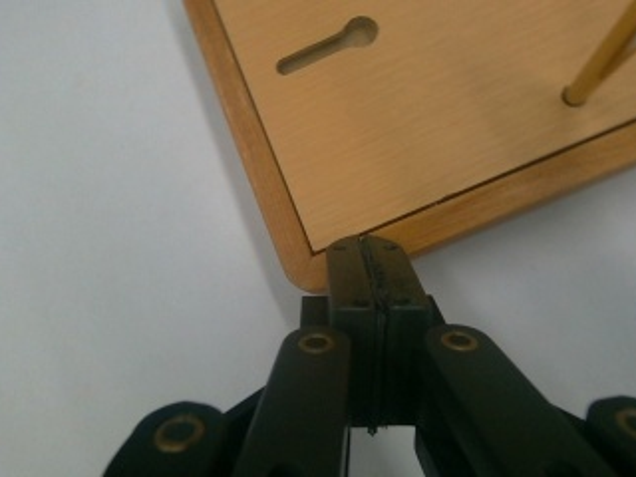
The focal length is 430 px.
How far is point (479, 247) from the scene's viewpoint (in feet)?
0.41

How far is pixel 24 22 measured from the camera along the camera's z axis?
162mm

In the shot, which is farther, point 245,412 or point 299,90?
point 299,90

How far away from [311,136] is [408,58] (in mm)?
44

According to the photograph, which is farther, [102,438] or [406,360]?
[102,438]

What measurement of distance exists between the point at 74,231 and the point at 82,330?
0.03 metres

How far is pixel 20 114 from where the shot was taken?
0.510 feet

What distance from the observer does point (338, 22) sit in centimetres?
14.2

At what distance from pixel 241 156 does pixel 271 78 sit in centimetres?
2.6

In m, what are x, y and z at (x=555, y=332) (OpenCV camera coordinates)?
(0.066, 0.026, 0.118)

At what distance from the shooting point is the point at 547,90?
0.424ft

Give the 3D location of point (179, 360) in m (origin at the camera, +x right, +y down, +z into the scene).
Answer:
(-0.042, 0.037, 0.131)

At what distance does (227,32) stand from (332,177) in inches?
2.76

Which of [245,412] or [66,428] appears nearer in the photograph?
[245,412]

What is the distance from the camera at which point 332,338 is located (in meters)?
0.07

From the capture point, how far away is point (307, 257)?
11.5 cm

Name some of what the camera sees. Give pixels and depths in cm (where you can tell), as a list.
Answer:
- board [458,120]: 13.2 cm
- peg [607,54]

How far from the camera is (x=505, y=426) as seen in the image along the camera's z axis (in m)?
0.05
